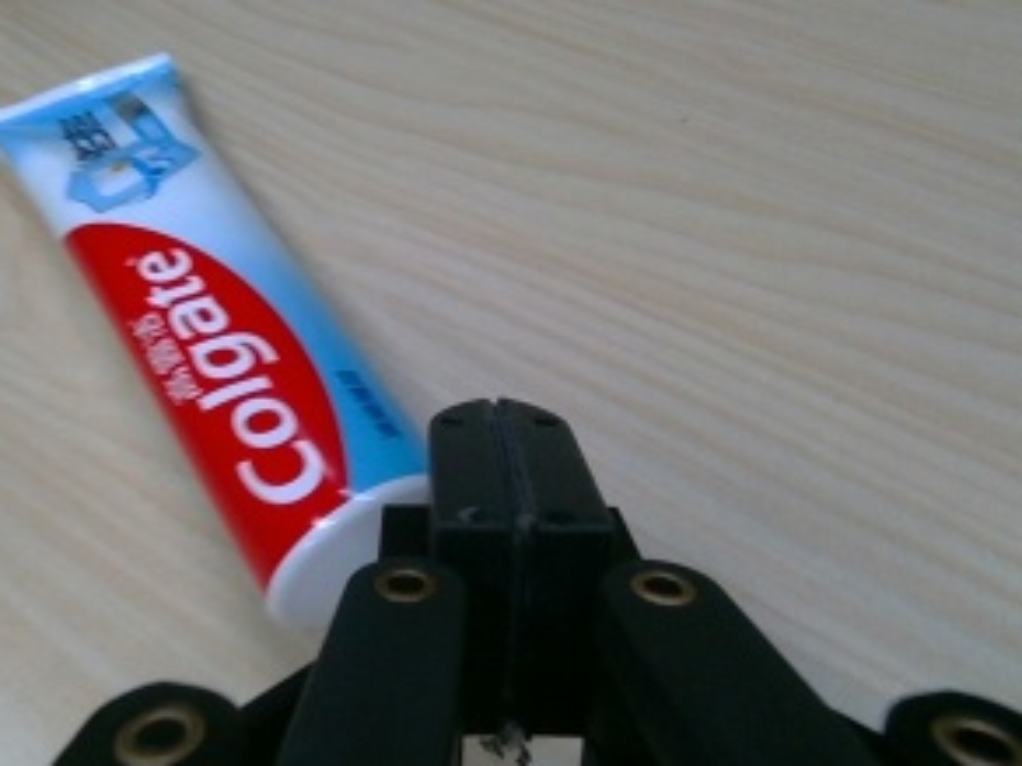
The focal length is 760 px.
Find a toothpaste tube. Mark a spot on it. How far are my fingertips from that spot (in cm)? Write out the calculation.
Where the fingertips would meet: at (475, 449), depth ≈ 11.2 cm
Toothpaste tube: at (288, 424), depth ≈ 12.5 cm
Forward = object depth - fingertip depth = 12.5 - 11.2 = 1.3 cm
Right of the fingertips ≈ -3.0 cm
Down from the fingertips ≈ -0.3 cm
Distance = sqrt(forward^2 + right^2 + down^2) = sqrt(1.3^2 + (-3.0)^2 + (-0.3)^2) = 3.3 cm
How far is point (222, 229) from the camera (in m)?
0.163
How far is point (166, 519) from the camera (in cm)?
15.8
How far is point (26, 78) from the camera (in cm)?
24.8
